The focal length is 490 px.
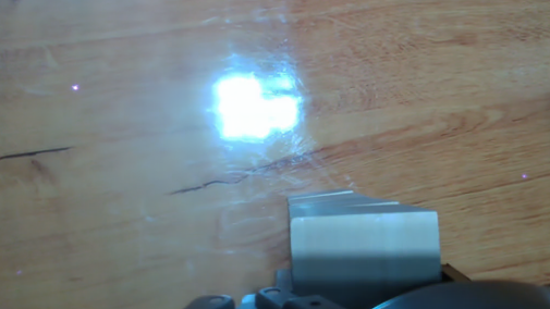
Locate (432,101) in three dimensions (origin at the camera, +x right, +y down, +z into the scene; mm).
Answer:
(159, -53, 495)

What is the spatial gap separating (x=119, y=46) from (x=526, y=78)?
40.9cm

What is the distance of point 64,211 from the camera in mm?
484

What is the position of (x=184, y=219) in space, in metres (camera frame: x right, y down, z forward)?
(-0.089, 0.064, 0.486)

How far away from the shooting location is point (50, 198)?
0.48 meters

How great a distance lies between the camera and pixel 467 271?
0.49 m

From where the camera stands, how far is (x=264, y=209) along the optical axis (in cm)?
48.7

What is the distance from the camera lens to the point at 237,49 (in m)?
0.49

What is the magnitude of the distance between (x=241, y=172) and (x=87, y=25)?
0.21m

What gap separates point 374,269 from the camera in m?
0.20

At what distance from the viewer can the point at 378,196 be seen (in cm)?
49.0

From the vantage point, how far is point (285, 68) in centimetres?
49.4

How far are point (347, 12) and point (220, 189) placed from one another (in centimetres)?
21.9

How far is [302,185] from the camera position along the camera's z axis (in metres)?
0.49

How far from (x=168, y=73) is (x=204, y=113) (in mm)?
54

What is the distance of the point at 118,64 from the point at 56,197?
0.14m

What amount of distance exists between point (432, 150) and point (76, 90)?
14.10 inches

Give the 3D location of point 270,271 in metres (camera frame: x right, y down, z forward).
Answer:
(-0.004, 0.116, 0.485)
